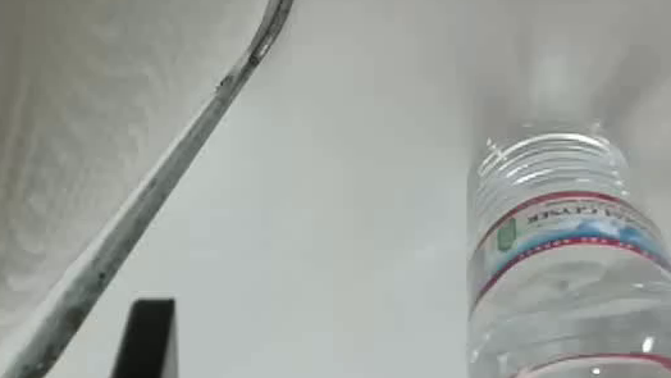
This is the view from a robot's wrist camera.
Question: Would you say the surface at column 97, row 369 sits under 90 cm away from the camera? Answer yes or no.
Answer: Yes

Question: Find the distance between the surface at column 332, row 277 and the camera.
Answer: 43.4 cm

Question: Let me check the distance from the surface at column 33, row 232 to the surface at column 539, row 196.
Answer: 19.2 cm

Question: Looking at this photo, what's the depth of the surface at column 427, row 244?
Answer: 42.3 cm

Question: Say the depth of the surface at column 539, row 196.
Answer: 30.9 cm

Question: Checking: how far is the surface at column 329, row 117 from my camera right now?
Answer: 40.7 cm

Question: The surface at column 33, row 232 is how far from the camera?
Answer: 15.7 cm

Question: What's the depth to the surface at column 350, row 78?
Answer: 39.9 cm

